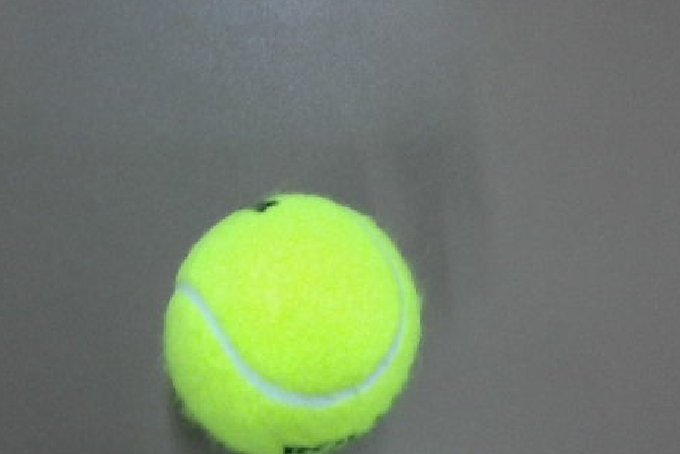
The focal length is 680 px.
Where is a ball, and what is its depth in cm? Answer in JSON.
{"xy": [293, 323], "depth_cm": 15.3}
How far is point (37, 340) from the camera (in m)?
0.204
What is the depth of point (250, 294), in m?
0.157
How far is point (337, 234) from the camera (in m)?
0.168
